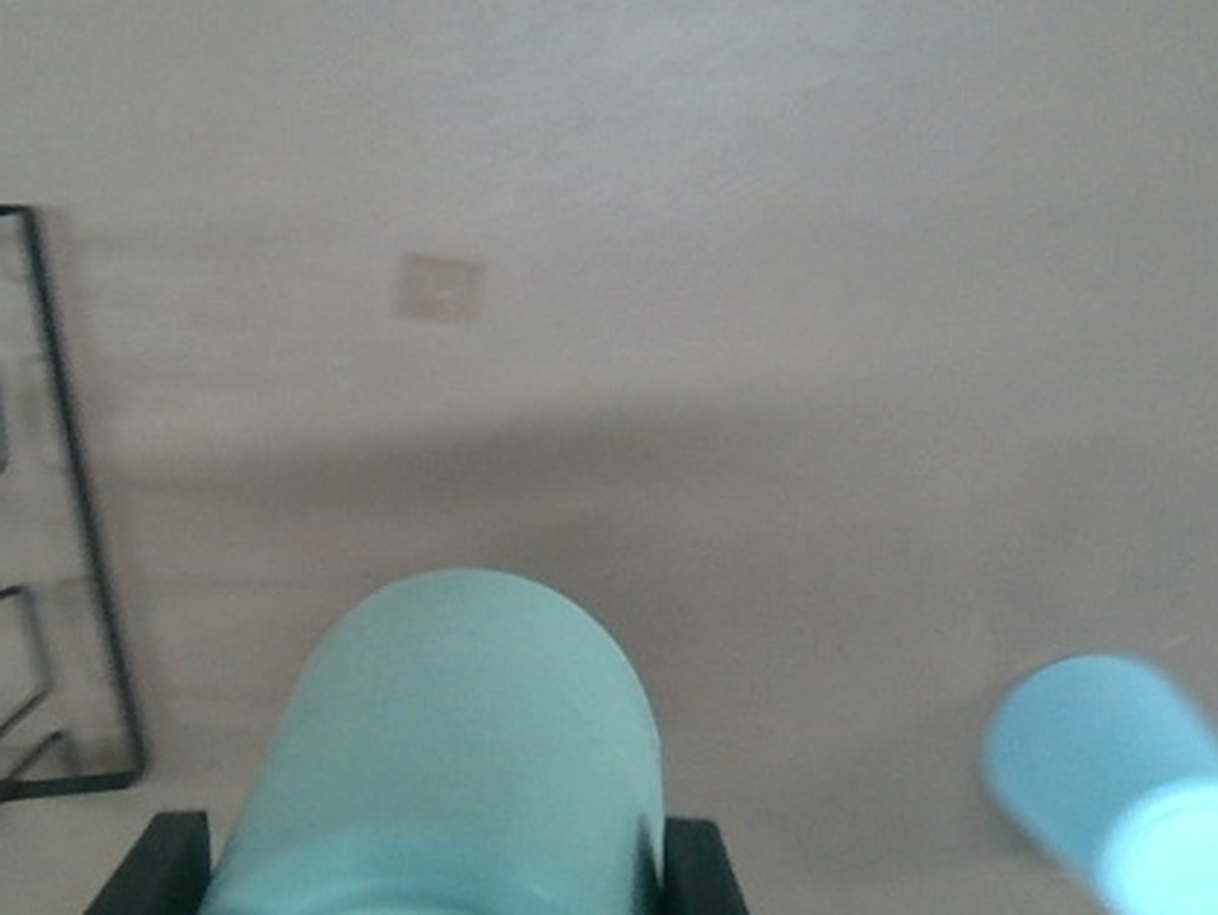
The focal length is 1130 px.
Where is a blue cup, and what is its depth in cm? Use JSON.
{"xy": [1108, 767], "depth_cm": 36.8}
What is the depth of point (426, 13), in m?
0.39
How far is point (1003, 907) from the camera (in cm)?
44.5
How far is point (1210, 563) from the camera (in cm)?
41.1
